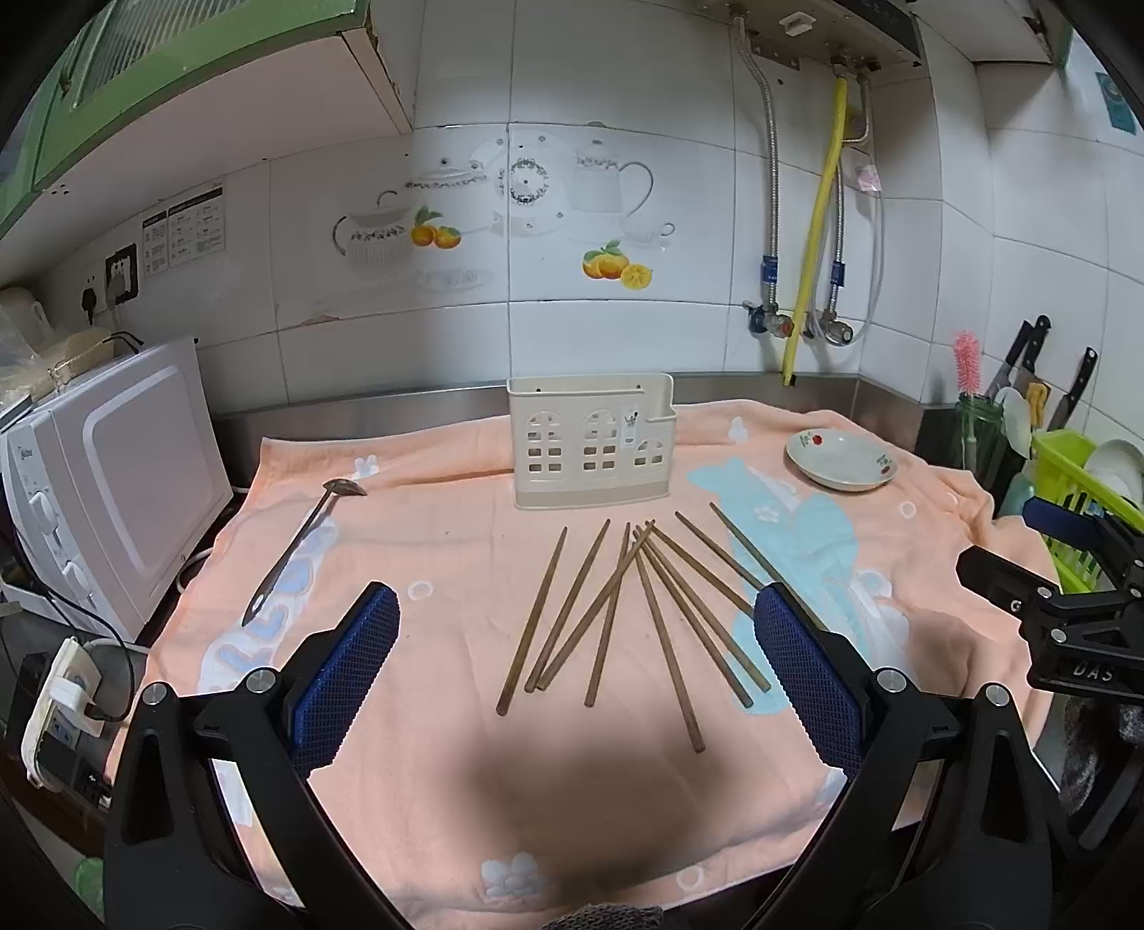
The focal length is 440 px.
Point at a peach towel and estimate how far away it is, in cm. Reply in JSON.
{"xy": [443, 715], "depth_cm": 26.4}
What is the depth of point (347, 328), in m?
0.51
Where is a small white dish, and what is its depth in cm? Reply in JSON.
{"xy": [839, 457], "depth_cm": 61.8}
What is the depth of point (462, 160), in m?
0.45
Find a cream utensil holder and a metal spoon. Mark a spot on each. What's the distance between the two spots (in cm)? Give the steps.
Cream utensil holder: at (590, 443), depth ≈ 48.6 cm
Metal spoon: at (268, 584), depth ≈ 35.2 cm
Difference across the image ≈ 35.6 cm
Depth difference = 48.6 − 35.2 = 13.4 cm
Total distance = √(difference across the image² + depth difference²) = √(35.6² + 13.4²) = 38.0 cm
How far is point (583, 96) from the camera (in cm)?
43.5
